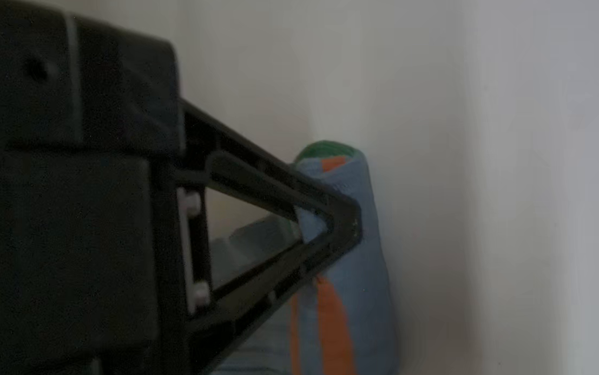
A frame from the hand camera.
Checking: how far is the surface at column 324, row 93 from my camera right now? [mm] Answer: approximately 166 millimetres
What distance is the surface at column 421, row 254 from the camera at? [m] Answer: approximately 0.14 metres
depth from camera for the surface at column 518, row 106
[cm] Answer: approximately 11 centimetres
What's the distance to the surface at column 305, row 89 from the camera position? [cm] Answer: approximately 17 centimetres
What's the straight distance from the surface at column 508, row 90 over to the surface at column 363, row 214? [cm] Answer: approximately 7 centimetres
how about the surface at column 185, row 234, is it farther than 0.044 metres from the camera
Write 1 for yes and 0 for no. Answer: 1
